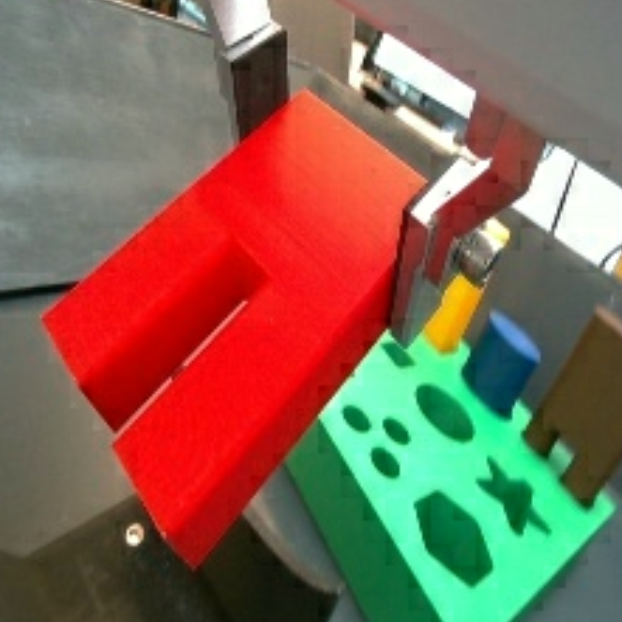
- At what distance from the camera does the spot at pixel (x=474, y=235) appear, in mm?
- 117 millimeters
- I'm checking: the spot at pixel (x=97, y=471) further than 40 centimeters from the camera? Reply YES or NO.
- NO
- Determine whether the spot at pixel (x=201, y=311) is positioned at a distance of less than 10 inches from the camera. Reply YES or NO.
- YES
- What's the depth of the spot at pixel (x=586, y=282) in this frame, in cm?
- 49.6 centimeters
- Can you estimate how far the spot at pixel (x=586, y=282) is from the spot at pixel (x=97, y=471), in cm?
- 51.0 centimeters
